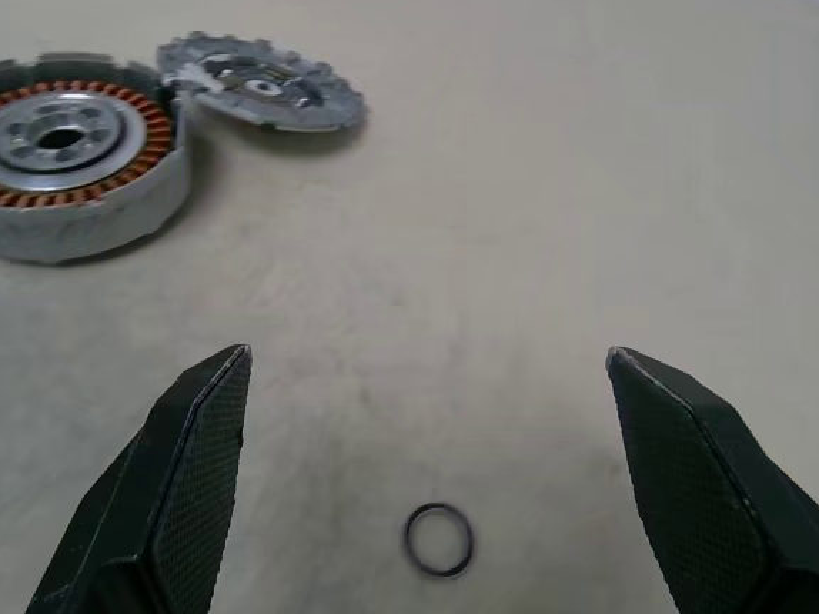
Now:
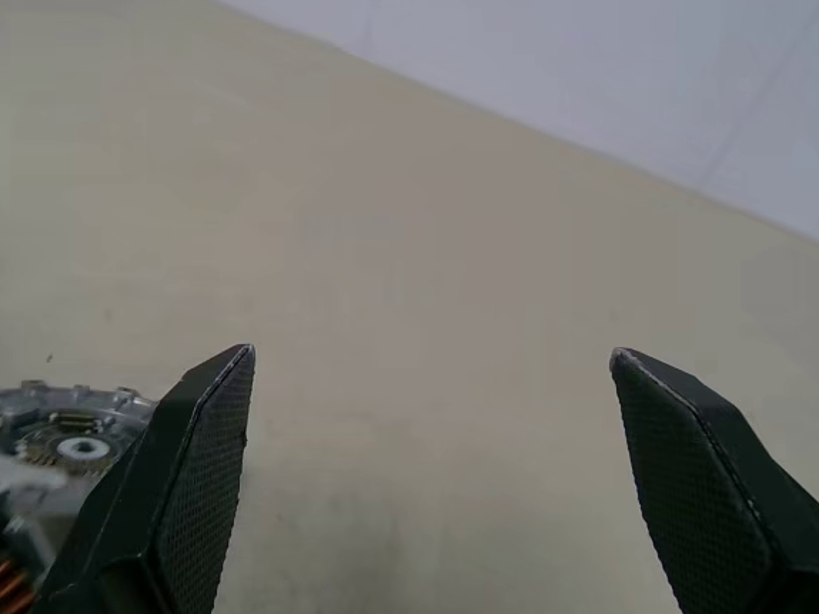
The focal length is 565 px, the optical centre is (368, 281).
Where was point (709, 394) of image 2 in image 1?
on the gripper
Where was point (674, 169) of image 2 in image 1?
out of view
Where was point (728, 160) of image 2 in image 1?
out of view
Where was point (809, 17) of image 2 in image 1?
out of view
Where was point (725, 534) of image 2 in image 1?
on the gripper
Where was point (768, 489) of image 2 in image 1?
on the gripper
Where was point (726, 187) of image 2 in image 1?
out of view
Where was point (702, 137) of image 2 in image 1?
out of view
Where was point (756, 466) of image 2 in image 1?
on the gripper
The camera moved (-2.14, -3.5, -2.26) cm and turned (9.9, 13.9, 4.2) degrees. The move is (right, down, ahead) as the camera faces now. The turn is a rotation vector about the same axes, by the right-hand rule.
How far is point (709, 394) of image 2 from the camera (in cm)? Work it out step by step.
Match in image 1: it moves with the camera, so can't triangulate
Estimated depth ~ 8.1 cm
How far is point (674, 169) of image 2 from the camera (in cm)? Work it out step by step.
Match in image 1: out of view, so can't triangulate
Estimated depth ~ 53.8 cm
